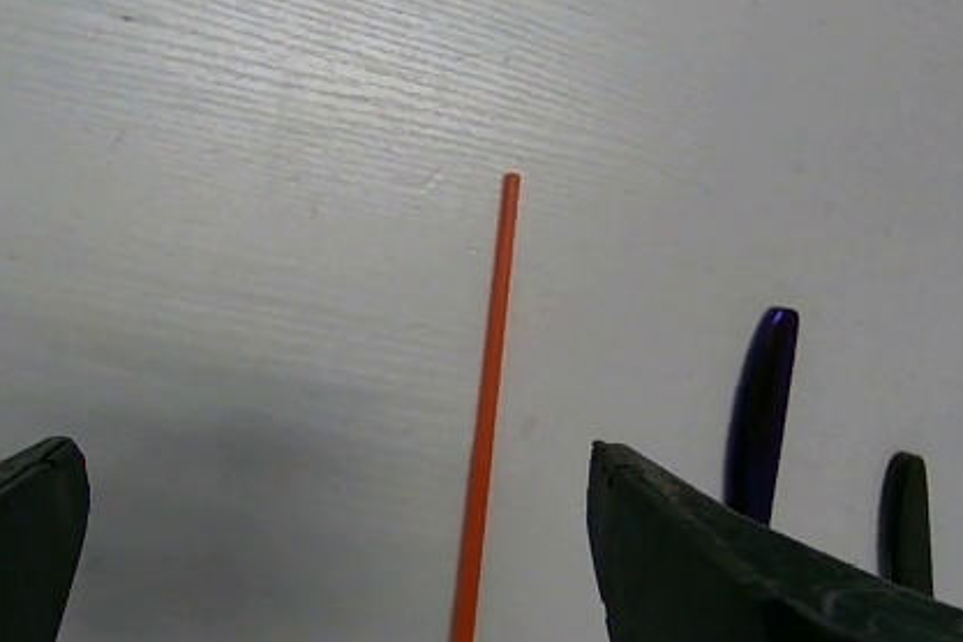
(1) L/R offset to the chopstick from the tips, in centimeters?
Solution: Right: 4.2 cm.
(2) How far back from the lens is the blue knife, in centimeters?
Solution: 30.2 cm.
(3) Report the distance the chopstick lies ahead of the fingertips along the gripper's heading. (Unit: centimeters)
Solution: 7.9 cm.
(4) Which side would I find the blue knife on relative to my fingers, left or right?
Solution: Right.
